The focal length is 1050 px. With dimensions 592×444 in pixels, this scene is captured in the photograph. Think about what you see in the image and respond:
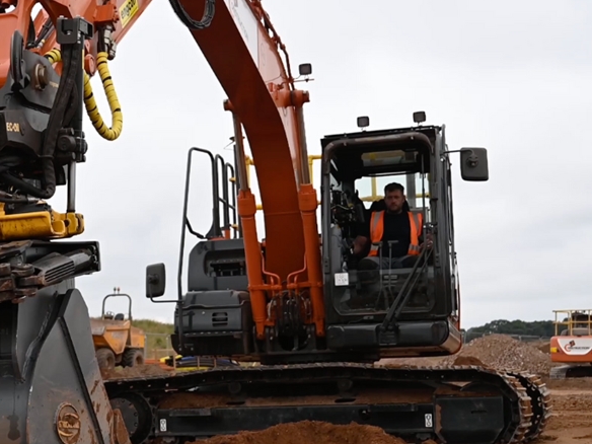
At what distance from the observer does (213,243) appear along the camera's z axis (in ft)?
33.4

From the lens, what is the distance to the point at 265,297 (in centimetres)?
948

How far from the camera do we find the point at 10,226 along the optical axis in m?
4.25

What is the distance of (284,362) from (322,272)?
0.98 m

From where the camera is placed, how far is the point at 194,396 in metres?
9.62

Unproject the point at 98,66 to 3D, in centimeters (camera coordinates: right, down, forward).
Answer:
(-98, -78, 519)

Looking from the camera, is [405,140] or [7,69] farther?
[405,140]

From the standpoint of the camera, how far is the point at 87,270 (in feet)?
15.1

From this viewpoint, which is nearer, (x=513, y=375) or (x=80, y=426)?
(x=80, y=426)

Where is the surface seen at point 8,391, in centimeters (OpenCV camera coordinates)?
(-114, 67, 408)

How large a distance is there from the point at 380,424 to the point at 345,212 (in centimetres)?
191

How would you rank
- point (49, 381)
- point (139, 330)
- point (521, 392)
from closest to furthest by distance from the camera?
point (49, 381) < point (521, 392) < point (139, 330)

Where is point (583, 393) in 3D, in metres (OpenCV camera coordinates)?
(5.27, 3.16, 19.72)

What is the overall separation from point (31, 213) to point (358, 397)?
5.47 m

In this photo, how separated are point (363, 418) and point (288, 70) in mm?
3104

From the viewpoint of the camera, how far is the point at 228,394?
31.4ft

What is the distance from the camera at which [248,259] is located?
30.9ft

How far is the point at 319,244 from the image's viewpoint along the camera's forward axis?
9.50 meters

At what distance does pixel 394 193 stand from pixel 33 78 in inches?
206

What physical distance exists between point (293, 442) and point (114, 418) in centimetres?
392

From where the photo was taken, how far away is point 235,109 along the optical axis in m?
8.74

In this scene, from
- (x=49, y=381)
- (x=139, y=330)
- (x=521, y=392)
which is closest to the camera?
(x=49, y=381)

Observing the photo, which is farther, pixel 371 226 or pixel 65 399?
pixel 371 226
